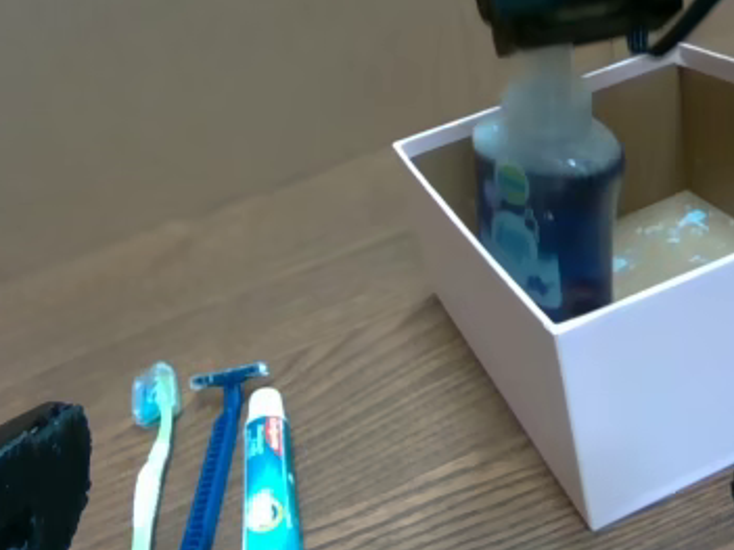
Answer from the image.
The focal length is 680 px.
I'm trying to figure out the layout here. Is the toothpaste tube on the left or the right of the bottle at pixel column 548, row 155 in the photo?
Left.
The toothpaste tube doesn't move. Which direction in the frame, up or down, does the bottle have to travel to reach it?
Down.
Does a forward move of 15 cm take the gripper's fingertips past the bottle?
No.
